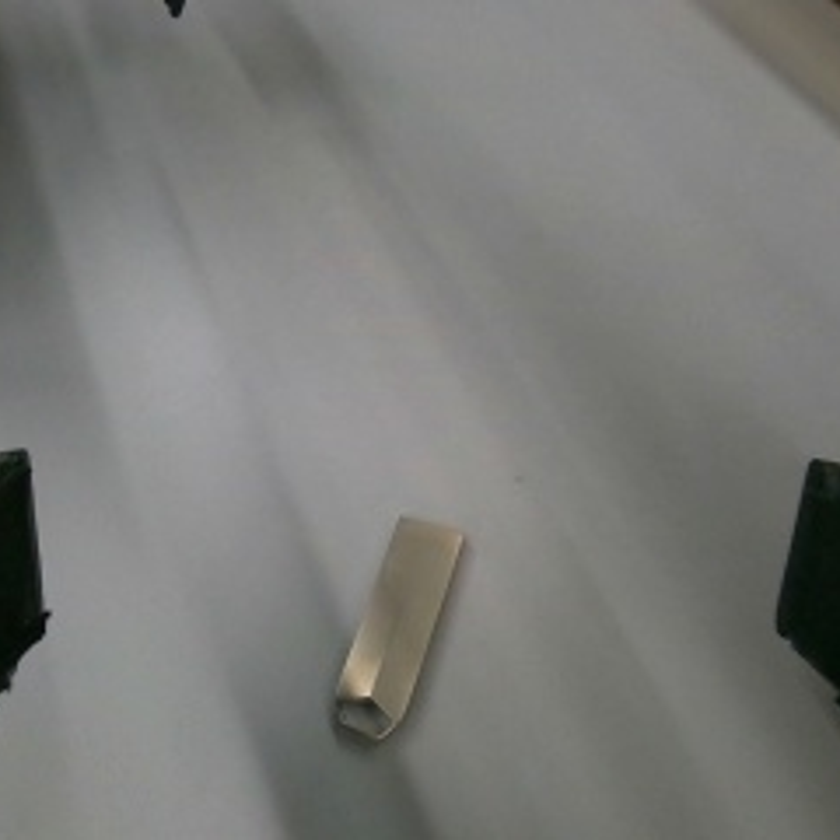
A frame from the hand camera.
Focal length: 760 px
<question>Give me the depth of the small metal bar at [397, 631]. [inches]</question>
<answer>5</answer>
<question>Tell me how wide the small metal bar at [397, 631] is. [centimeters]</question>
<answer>1</answer>
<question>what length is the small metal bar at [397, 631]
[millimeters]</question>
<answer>38</answer>
